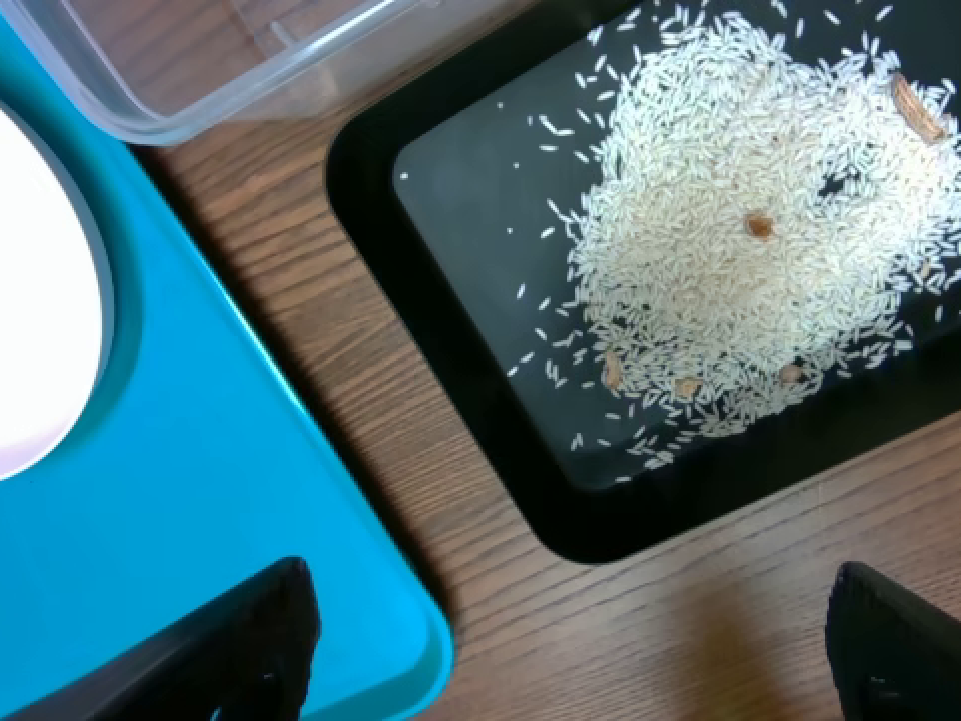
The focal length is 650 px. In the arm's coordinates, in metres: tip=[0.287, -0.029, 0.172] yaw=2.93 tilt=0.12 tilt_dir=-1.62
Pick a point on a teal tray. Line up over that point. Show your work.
Teal tray: at (195, 487)
Where the gripper would land: (580, 310)
Gap right in the image: about -0.178 m
Gap up in the image: about -0.086 m
Image right, in the arm's axes = (cos(yaw), sin(yaw)) = (cos(2.93), sin(2.93)) = (-0.978, 0.210)
Image up, in the arm's axes = (-sin(yaw), cos(yaw)) = (-0.210, -0.978)
Move = gap right * image right + gap up * image up = -0.178 * (-0.978, 0.210) + (-0.086) * (-0.210, -0.978) = (0.192, 0.047) m
New position = tip + move = (0.287, -0.029) + (0.192, 0.047) = (0.479, 0.018) m
Distance to move = sqrt(0.192^2 + 0.047^2) = 0.198 m
Lined up to begin with (within 0.02 m)? 0.198 >= 0.02, so no
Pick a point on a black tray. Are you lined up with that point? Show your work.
Black tray: at (595, 523)
Where the gripper would land: (580, 310)
Gap right in the image: about 0.008 m
Gap up in the image: about -0.092 m
Image right, in the arm's axes = (cos(yaw), sin(yaw)) = (cos(2.93), sin(2.93)) = (-0.978, 0.210)
Image up, in the arm's axes = (-sin(yaw), cos(yaw)) = (-0.210, -0.978)
Move = gap right * image right + gap up * image up = 0.008 * (-0.978, 0.210) + (-0.092) * (-0.210, -0.978) = (0.011, 0.092) m
New position = tip + move = (0.287, -0.029) + (0.011, 0.092) = (0.298, 0.063) m
Distance to move = sqrt(0.011^2 + 0.092^2) = 0.093 m
Lined up (within 0.02 m)? 0.093 >= 0.02, so no
